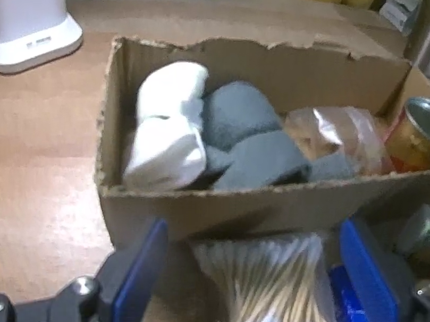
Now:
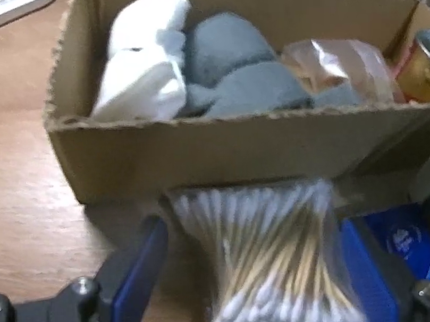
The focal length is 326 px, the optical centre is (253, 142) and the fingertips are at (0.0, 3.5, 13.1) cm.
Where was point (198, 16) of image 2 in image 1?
[214, 84]
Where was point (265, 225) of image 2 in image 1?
[268, 270]
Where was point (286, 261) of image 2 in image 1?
[285, 298]
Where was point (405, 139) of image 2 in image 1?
[389, 199]
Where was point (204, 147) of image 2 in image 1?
[223, 210]
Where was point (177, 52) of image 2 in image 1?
[197, 119]
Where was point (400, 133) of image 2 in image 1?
[384, 196]
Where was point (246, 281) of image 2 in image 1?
[252, 313]
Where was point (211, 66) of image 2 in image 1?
[226, 132]
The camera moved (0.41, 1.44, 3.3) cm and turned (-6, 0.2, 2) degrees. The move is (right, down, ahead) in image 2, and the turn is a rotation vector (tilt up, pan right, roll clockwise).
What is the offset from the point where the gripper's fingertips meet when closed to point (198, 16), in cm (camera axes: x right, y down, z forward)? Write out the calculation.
Same point in image 1: (214, 84)
Lens distortion: too large to triangulate
Estimated depth ~ 19.7 cm
Right of the camera ~ -3.5 cm
Down from the camera ~ -8.1 cm
From the fingertips = (right, down, depth) - fingertips = (-3.5, -8.1, 19.7) - (0.0, 3.5, 13.1) = (-3.5, -11.6, 6.6) cm
Between the fingers? no
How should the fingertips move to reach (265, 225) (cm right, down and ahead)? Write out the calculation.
Same point in image 1: (268, 270)
Lens distortion: small
Without the rotation = (268, 270) rotated by (6, -0.2, -2) degrees = (270, 231)
Parallax in y = 231 - 225 = 6 px, too small to triangulate
Estimated depth ~ 12.7 cm
Right of the camera = (x - centre x) * depth / focal length = (265 - 253) * 12.7 / 326 = 0.5 cm
Down from the camera = (y - centre y) * depth / focal length = (225 - 142) * 12.7 / 326 = 3.2 cm
From the fingertips = (right, down, depth) - fingertips = (0.5, 3.2, 12.7) - (0.0, 3.5, 13.1) = (0.5, -0.3, -0.4) cm
Between the fingers? yes
